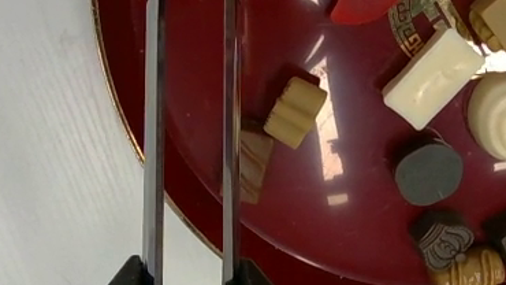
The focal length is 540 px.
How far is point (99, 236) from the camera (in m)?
0.277
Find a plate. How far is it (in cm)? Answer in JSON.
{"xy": [327, 226], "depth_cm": 25.9}
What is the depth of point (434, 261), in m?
0.245
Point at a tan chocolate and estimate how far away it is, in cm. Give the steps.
Location: (290, 122)
Opposite edges: (281, 141), (310, 83)
Span in the image = sqrt((310 - 281)^2 + (141 - 83)^2) = 65 px
True span: about 2.6 cm
Depth = focal length * true span / span in the image = 540 * 2.6 / 65 = 21.6 cm
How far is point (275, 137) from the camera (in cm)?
22.5
